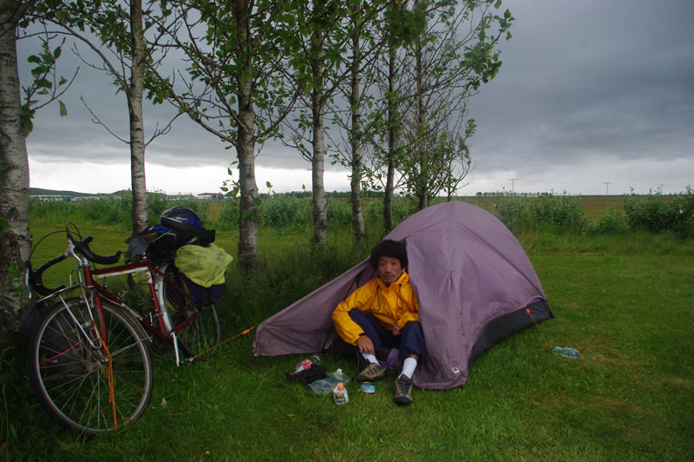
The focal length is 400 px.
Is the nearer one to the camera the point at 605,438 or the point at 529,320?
the point at 605,438

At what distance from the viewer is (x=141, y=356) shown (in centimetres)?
310

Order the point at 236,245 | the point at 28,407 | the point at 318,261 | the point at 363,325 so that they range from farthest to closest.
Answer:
the point at 236,245, the point at 318,261, the point at 363,325, the point at 28,407

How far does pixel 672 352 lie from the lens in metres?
4.54

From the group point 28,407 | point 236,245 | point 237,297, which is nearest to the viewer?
point 28,407

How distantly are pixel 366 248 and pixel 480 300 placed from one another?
3.05 meters

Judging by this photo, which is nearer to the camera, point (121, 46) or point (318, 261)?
point (121, 46)

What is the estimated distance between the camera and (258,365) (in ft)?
13.6

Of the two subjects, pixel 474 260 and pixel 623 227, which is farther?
pixel 623 227

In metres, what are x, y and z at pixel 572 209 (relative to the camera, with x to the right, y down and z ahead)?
(8.41, -0.79, 15.09)

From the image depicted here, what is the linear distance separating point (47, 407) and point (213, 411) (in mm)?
1206

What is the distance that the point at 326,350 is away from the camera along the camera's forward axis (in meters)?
4.43

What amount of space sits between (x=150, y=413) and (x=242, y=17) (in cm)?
389

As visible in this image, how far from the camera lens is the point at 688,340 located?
4.86 m

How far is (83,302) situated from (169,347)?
3.49ft

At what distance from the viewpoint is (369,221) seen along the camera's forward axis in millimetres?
11750

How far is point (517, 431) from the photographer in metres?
3.13

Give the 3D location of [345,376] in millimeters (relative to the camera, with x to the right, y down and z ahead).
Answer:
(-13, 1410, 3922)

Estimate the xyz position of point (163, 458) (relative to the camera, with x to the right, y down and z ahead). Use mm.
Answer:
(-1278, 1581, 2816)

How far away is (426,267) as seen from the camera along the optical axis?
427 centimetres

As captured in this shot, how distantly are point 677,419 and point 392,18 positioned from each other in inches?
191

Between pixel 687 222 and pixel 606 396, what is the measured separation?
40.4 ft

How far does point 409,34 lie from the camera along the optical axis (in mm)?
4699
